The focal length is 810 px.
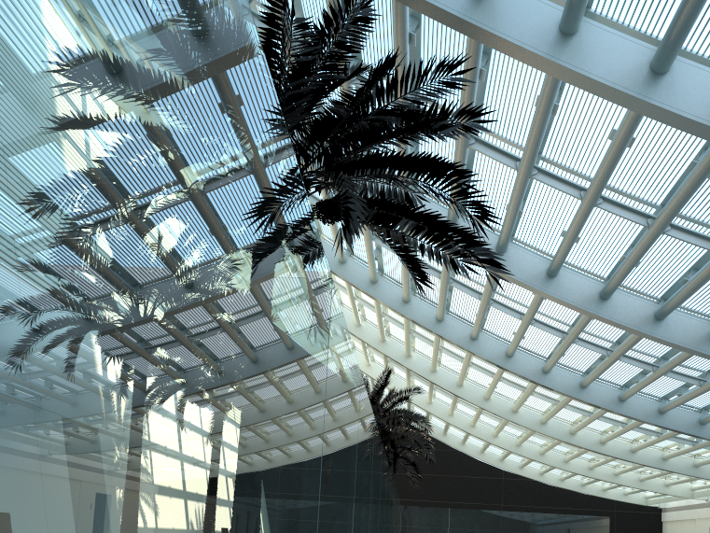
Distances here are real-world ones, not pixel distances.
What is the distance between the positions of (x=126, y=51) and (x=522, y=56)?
303 inches

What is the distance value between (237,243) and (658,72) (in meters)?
7.02

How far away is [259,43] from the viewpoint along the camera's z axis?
9.20ft

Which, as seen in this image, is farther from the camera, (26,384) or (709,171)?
(709,171)

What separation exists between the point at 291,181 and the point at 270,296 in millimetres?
639

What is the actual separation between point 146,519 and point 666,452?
84.7 ft

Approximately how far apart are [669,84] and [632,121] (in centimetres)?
92

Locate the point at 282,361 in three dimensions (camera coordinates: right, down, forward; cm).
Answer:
(-29, 38, 329)

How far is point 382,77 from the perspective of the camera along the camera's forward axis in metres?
7.42

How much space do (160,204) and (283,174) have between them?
1.53 meters

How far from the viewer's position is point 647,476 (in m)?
29.4

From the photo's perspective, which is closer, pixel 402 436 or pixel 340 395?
pixel 340 395

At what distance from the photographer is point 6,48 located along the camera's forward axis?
114 cm

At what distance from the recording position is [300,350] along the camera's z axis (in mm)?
3796

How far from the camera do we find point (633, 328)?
1383 centimetres

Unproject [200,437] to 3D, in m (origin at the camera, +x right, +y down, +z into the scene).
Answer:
(-0.40, 0.43, 2.05)

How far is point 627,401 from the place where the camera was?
19389 millimetres

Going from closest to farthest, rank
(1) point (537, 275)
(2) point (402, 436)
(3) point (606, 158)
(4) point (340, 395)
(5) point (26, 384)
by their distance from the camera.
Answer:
(5) point (26, 384) < (4) point (340, 395) < (3) point (606, 158) < (1) point (537, 275) < (2) point (402, 436)

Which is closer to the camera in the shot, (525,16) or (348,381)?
(348,381)

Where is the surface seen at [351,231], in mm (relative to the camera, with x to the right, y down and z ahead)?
(-35, -293, 7306)

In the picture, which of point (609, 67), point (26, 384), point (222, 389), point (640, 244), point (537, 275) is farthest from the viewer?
point (537, 275)

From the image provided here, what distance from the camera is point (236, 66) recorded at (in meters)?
2.48

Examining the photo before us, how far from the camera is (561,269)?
1425cm
